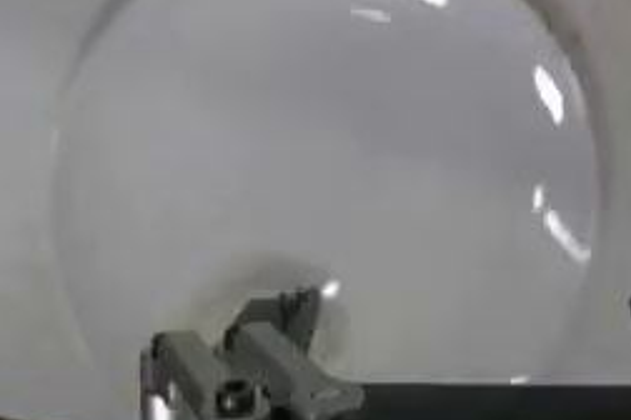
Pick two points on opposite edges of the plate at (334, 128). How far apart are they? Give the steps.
Real span ≈ 31.5 cm
Edge pixels: (64, 141), (594, 152)
Span in pixels = √((594 - 64)² + (152 - 141)²) = 530 px
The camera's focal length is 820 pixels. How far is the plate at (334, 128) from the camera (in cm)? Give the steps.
Distance from the camera = focal length × real span / span in pixels = 820 × 31.5 / 530 = 48.7 cm
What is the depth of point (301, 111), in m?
0.485
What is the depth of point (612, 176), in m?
0.542
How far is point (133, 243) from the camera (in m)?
0.467
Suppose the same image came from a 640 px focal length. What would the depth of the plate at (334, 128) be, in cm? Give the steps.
Distance from the camera = focal length × real span / span in pixels = 640 × 31.5 / 530 = 38.0 cm
